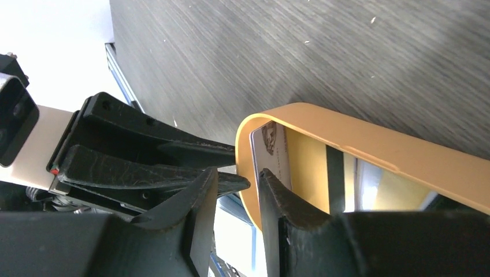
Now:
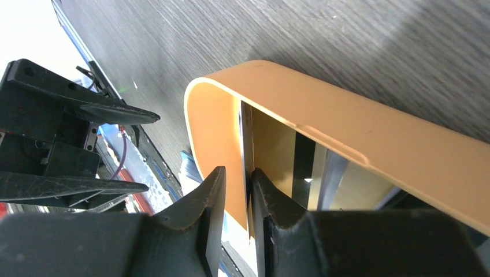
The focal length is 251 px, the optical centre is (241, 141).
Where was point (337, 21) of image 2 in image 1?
[374, 80]
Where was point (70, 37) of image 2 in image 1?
[116, 79]
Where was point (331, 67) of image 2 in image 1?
[369, 115]
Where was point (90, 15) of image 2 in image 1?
[142, 63]
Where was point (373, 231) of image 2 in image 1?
on the gripper
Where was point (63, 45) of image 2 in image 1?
[108, 86]
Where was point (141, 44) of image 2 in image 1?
[189, 88]
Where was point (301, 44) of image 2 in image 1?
[343, 96]
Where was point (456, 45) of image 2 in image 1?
[473, 102]
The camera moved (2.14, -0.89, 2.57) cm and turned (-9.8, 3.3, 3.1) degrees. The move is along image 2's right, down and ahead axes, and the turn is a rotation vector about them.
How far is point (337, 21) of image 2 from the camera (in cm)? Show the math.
Match in image 1: (374, 80)
Lens distortion: small
With the camera's turn undone = (374, 80) rotated by (9.8, -3.3, -3.1) degrees = (359, 27)
Disparity in x = 359 - 337 = 22 px
Pixels from centre = 359 - 241 = 118 px
Depth = (focal length * move right - pixels from centre * move ahead) / disparity = (251 * 2.14 - 118 * 2.57) / 22 = (537.14 - 303.26) / 22 = 233.88 / 22 = 10.6 cm
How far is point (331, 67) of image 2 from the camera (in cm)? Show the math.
Match in image 1: (369, 115)
Lens distortion: small
With the camera's turn undone = (369, 115) rotated by (9.8, -3.3, -3.1) degrees = (353, 65)
Disparity in x = 353 - 331 = 22 px
Pixels from centre = 353 - 241 = 112 px
Depth = (focal length * move right - pixels from centre * move ahead) / disparity = (251 * 2.14 - 112 * 2.57) / 22 = (537.14 - 287.84) / 22 = 249.3 / 22 = 11.3 cm
